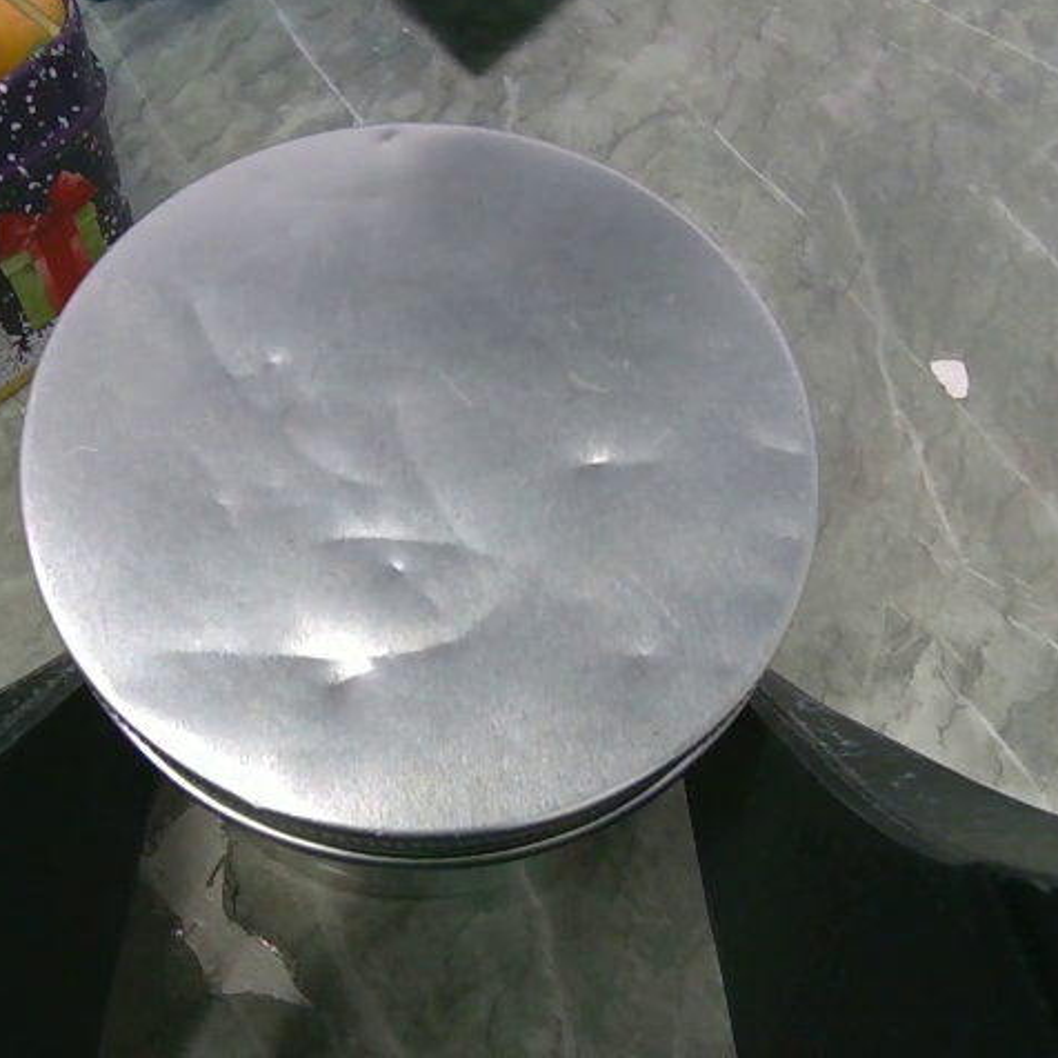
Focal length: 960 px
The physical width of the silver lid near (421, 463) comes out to 7.8 cm.
